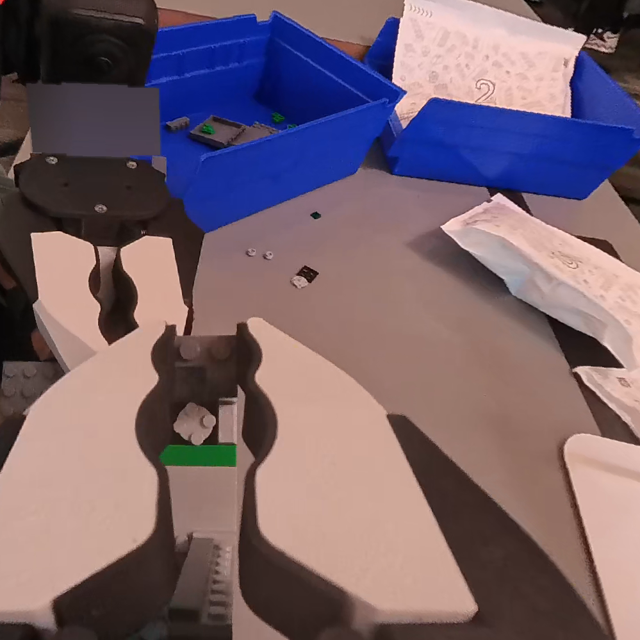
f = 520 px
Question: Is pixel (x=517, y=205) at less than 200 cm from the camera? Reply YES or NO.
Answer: YES

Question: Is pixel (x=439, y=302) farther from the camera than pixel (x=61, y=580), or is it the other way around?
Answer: pixel (x=439, y=302)

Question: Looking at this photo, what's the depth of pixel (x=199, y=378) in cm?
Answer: 12.9 cm

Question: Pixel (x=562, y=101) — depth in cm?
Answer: 80.3 cm

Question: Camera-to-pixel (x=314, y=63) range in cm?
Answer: 65.5 cm

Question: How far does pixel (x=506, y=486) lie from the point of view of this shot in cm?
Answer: 42.7 cm

